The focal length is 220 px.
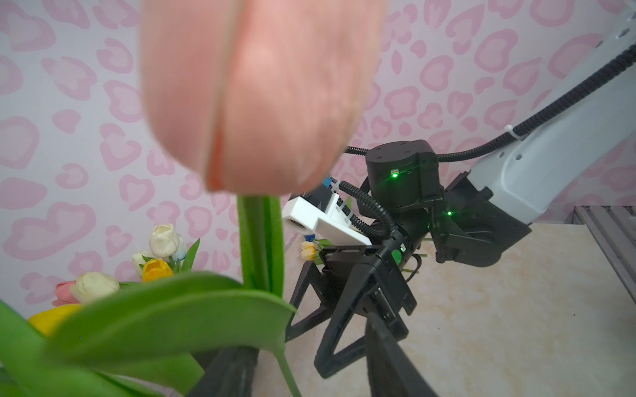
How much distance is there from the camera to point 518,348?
1.116ft

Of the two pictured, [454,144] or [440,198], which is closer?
[440,198]

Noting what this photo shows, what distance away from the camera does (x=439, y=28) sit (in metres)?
0.490

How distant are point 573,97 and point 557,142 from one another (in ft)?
0.103

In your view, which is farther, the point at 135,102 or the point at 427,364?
the point at 135,102

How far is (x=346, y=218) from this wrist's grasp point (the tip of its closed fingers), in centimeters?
13.7

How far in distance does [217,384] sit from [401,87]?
2.171 feet

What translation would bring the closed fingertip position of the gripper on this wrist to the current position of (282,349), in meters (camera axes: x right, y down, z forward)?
(-0.013, 0.021, 0.018)

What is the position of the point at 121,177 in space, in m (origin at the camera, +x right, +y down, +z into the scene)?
(-0.355, -0.036, 0.418)

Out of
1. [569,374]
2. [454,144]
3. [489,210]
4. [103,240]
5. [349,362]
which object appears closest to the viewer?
[349,362]

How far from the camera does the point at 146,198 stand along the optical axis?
452 mm

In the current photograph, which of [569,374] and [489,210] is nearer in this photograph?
[489,210]

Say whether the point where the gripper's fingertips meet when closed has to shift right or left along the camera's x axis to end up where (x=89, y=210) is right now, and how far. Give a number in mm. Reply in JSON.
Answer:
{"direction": "left", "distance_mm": 378}

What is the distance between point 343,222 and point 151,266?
0.762 feet

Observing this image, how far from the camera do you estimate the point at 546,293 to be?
0.391 meters

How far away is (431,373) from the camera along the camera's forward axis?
349 mm

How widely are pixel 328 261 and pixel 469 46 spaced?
55.0 centimetres

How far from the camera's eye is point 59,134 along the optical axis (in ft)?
1.173

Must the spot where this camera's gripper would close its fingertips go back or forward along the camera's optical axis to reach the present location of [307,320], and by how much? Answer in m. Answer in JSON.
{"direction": "forward", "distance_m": 0.146}

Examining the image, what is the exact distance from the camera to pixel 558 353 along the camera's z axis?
323mm

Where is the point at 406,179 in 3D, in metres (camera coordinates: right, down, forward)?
(0.094, -0.017, 0.216)

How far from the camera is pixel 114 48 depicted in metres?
0.418

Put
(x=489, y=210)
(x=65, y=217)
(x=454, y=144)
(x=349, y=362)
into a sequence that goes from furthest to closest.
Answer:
(x=454, y=144)
(x=65, y=217)
(x=489, y=210)
(x=349, y=362)

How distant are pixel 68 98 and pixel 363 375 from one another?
0.655 m

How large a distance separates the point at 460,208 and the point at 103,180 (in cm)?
55.3

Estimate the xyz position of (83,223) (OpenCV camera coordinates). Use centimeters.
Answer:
(-38.2, 3.9, 37.5)

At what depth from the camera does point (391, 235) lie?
222mm
